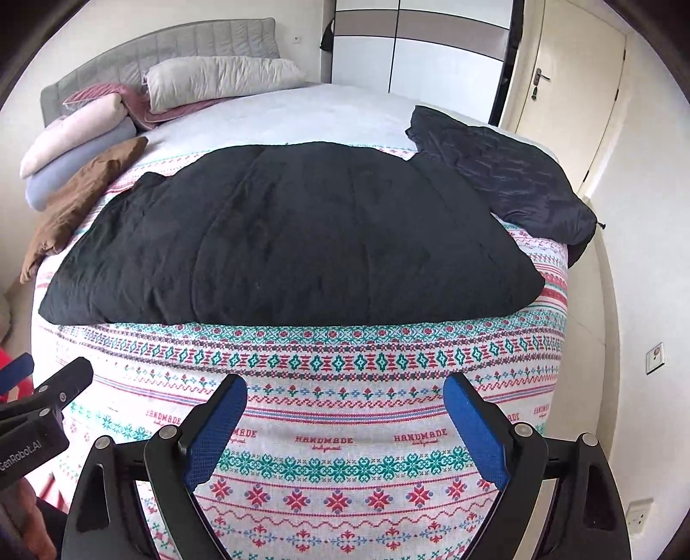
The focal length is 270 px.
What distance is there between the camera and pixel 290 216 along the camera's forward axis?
0.254 meters

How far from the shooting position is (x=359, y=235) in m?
0.243

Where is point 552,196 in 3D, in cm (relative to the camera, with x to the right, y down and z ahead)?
(37.6, -19.4, 35.0)

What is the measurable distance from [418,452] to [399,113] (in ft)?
3.483

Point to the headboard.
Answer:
[164, 52]

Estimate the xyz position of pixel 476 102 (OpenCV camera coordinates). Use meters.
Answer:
(0.973, -1.502, 1.392)

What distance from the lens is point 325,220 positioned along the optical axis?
0.840ft

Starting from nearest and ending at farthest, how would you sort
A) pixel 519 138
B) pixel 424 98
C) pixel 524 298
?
pixel 524 298
pixel 519 138
pixel 424 98

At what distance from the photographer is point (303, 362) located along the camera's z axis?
21.4 centimetres

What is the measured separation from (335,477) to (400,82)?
249.0cm

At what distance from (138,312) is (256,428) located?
15.5 cm

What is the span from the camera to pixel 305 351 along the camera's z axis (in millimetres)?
221

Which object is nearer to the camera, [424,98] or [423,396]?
[423,396]

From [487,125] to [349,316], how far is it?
129.6cm

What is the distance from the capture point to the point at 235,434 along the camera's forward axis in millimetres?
172

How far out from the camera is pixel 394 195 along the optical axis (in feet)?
1.005

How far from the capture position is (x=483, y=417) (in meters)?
0.078

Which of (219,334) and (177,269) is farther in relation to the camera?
(219,334)
